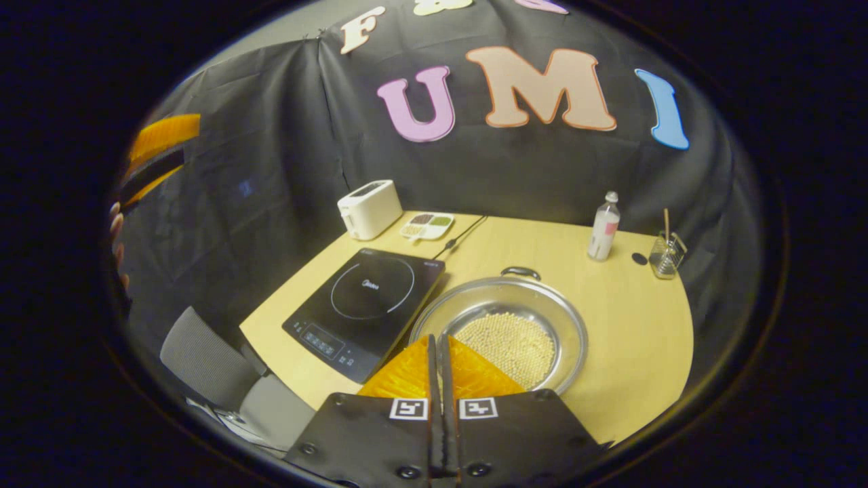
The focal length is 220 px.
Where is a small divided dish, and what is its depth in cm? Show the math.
Pixel: (425, 226)
Edge pixels: (403, 226), (450, 226)
Size in the image = 450 − 403 = 47 px
Real size ≈ 16.6 cm
Depth = focal length × real size / size in the image = 220 × 16.6 / 47 = 77.7 cm
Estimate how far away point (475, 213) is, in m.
0.78
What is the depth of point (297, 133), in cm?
64.7
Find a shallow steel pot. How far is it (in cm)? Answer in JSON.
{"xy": [542, 318], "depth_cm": 35.2}
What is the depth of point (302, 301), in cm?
49.9
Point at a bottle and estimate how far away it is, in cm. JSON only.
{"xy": [603, 227], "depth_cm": 41.1}
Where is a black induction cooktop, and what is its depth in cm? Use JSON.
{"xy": [369, 298], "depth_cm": 42.3}
